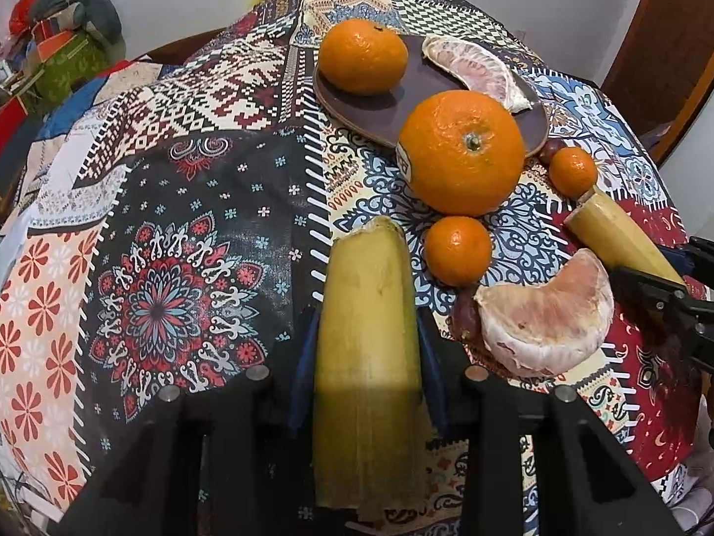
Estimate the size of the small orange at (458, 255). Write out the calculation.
Physical span ≈ 3.2 cm
Edges: (458, 216), (458, 286)
Span in pixels = 286 − 216 = 70 px
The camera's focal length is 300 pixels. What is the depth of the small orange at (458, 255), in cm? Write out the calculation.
Depth = focal length × physical span / span in pixels = 300 × 3.2 / 70 = 13.7 cm
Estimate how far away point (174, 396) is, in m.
0.061
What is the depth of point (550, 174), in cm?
17.9
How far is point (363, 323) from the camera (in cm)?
9.5
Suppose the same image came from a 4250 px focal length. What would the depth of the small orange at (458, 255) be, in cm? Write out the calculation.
Depth = focal length × physical span / span in pixels = 4250 × 3.2 / 70 = 194.3 cm
